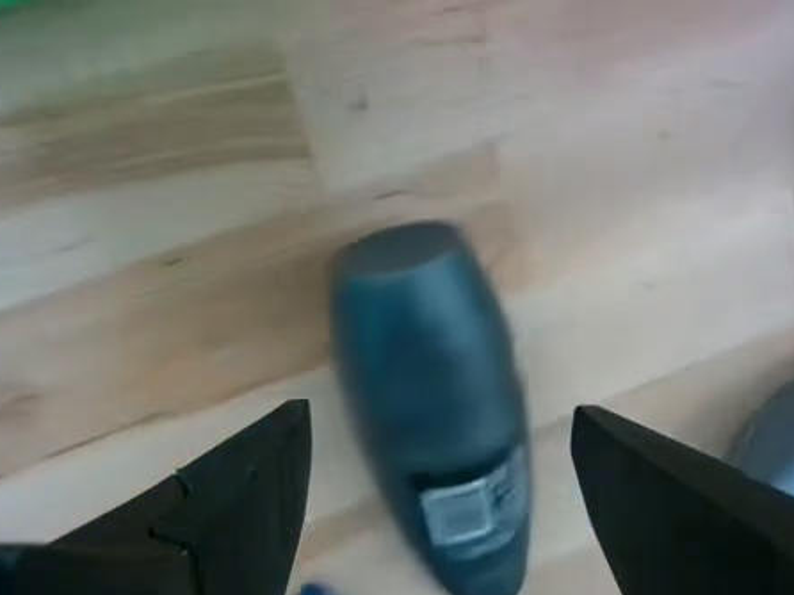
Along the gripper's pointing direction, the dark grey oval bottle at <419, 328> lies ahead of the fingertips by 0.9 inches.
